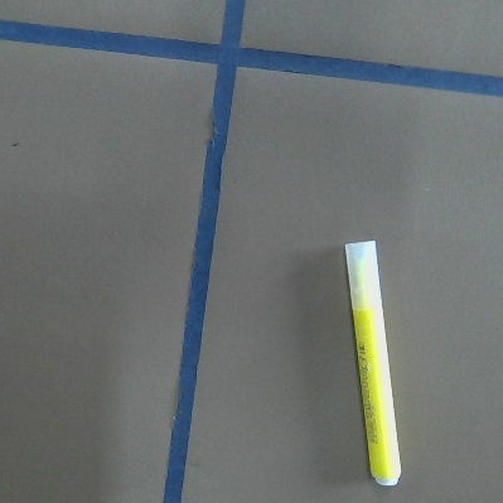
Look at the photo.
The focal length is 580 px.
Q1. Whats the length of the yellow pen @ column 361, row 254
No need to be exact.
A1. 0.13 m

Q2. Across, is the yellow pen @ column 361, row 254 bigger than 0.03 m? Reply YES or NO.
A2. NO

